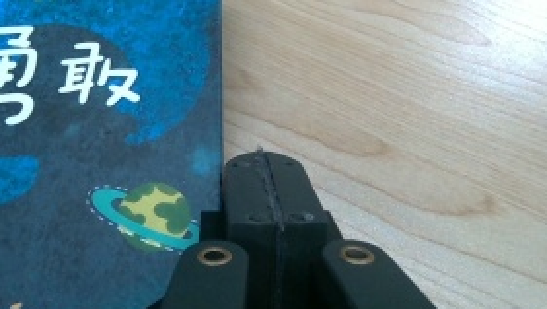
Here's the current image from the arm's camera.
[request] How far are the blue book near column 6, row 125 and the point at column 468, row 245 from each other? Report lengths in cm. Roughly is fine.
[reply] 13 cm
[request] How much distance separates the camera from the point at column 32, row 45? Report lengths in cm. Roughly is fine.
[reply] 11 cm
[request] Relative to the camera, is the blue book near column 6, row 125 farther off than the point at column 468, row 245? (Y/N)
[reply] N
[request] Check which of the point at column 150, row 171 and the point at column 279, row 92 is farther from the camera.
[reply] The point at column 279, row 92
[request] What distance is there between the point at column 285, row 59 and the point at column 16, row 168? Report lengths in cm. Roughly is fine.
[reply] 9 cm
